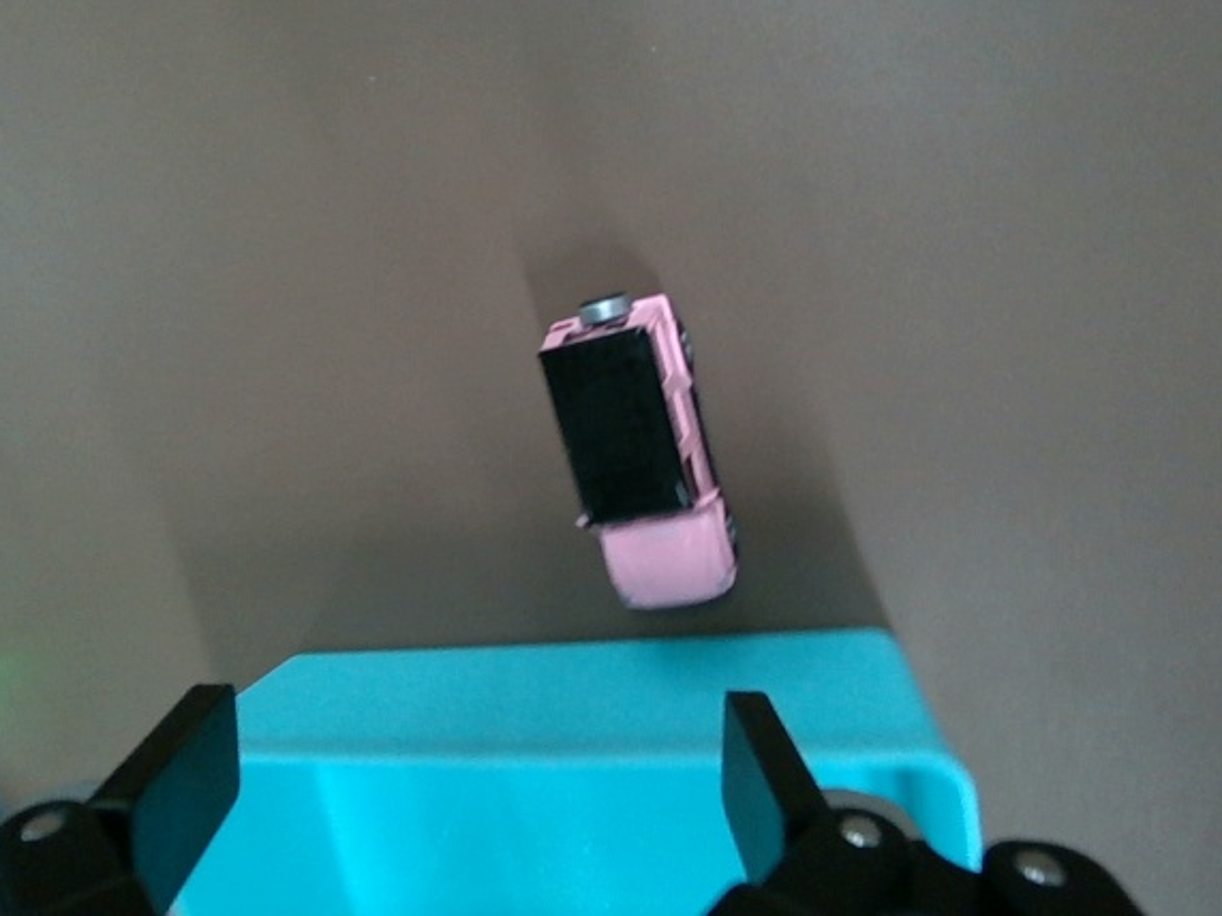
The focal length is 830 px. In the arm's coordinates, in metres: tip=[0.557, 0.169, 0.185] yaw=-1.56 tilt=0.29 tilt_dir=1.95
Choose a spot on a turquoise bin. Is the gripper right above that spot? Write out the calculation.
Turquoise bin: at (544, 820)
Spot straight below the gripper: (598, 515)
Gap right in the image ≈ -0.032 m
Gap up in the image ≈ -0.155 m
Image right, in the arm's axes = (cos(yaw), sin(yaw)) = (cos(-1.56), sin(-1.56)) = (0.011, -1.000)
Image up, in the arm's axes = (-sin(yaw), cos(yaw)) = (1.000, 0.011)
Move = gap right × image right + gap up × image up = -0.032 × (0.011, -1.000) + (-0.155) × (1.000, 0.011) = (-0.155, 0.030) m
Target = tip + move = (0.557, 0.169) + (-0.155, 0.030) = (0.402, 0.199) m
Length of the move = √((-0.155)² + 0.030²) = 0.158 m
Lined up (within 0.02 m)? 0.158 ≥ 0.02, so no
